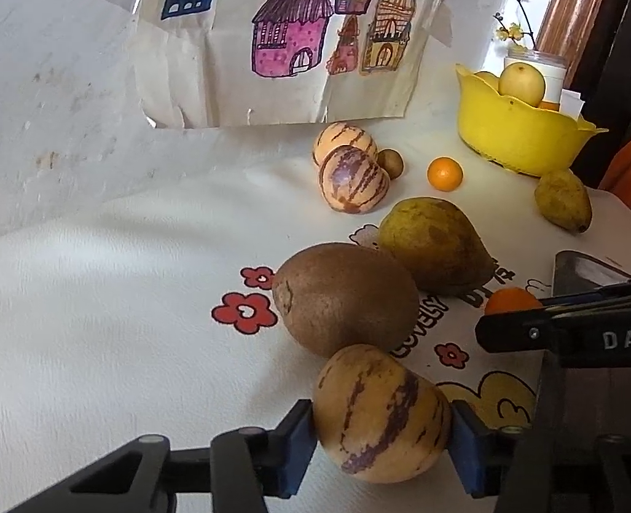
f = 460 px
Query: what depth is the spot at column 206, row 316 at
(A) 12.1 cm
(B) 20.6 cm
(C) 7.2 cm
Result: (B) 20.6 cm
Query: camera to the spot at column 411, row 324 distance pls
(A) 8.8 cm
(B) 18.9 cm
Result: (B) 18.9 cm
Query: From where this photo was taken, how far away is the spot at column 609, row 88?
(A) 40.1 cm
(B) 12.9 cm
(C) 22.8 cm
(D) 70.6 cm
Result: (D) 70.6 cm
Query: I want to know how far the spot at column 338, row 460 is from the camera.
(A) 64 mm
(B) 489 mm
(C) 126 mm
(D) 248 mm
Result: (C) 126 mm
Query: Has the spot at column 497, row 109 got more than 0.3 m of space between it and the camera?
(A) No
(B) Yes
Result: (B) Yes
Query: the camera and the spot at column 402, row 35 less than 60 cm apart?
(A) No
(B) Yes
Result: (B) Yes
